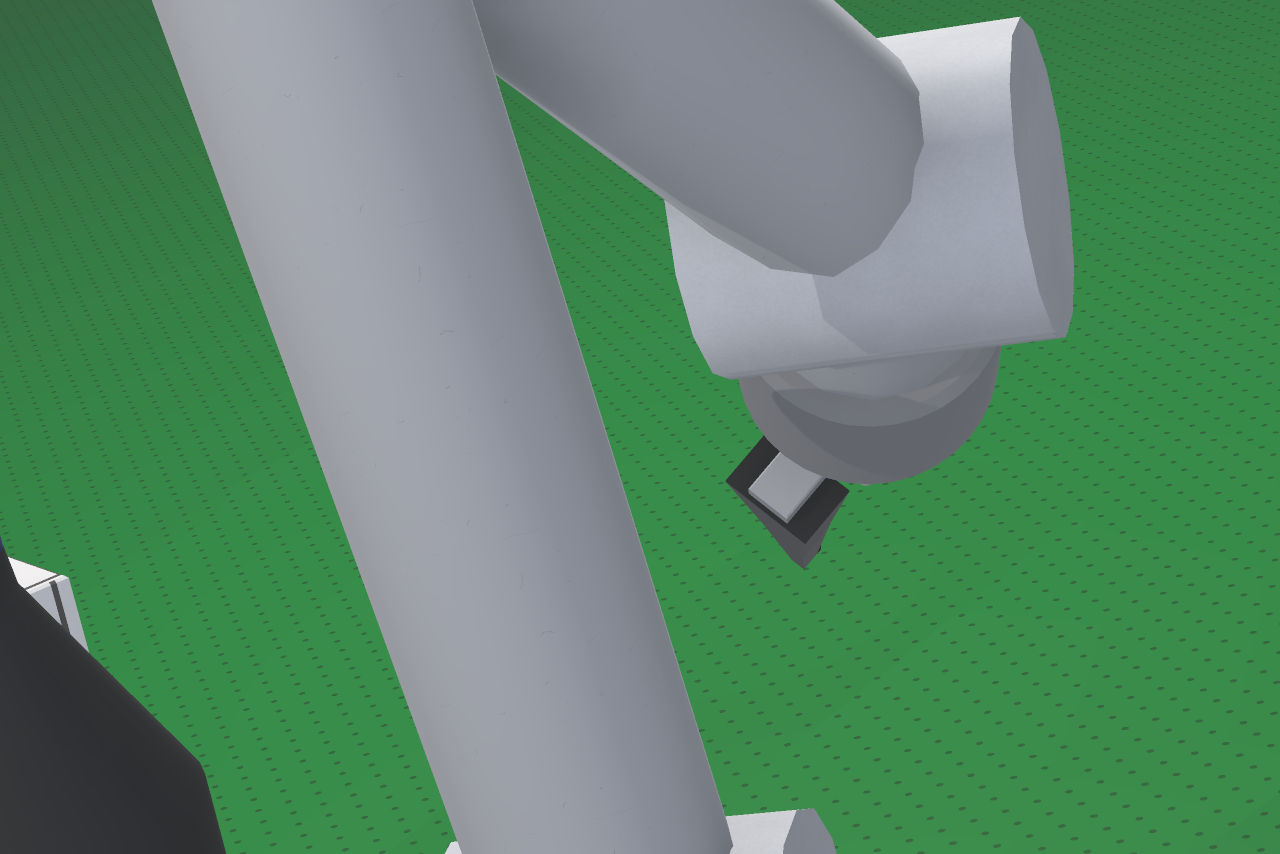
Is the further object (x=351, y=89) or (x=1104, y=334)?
(x=1104, y=334)

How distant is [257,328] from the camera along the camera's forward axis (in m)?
2.013

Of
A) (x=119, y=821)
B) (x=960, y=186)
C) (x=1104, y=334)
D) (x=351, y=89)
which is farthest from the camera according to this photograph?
(x=1104, y=334)

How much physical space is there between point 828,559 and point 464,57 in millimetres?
811

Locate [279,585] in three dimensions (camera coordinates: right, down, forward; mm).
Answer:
(-158, 70, 1611)

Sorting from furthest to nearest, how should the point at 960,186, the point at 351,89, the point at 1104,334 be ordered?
the point at 1104,334
the point at 960,186
the point at 351,89

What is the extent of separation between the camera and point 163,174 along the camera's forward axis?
2.413m

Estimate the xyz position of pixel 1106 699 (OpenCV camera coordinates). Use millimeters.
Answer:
(168, 98, 1317)

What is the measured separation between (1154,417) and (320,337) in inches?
35.49

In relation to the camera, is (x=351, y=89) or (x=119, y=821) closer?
(x=351, y=89)

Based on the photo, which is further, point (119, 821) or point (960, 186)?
point (960, 186)

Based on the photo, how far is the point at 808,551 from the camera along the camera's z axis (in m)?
1.102

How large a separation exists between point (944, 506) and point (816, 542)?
17.19 inches

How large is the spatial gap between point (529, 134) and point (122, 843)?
156.4 cm

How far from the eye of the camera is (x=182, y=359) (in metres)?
1.985

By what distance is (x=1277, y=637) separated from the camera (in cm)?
133.8

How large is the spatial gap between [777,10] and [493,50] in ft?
0.233

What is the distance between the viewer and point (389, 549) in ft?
2.494

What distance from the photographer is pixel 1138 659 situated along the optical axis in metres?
1.345

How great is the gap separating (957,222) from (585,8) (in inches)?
5.39

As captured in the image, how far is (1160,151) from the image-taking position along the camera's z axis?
1978 mm

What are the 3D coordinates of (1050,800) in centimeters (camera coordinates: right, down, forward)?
(14.0, 12.7, 124.8)

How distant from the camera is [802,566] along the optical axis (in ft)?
3.736
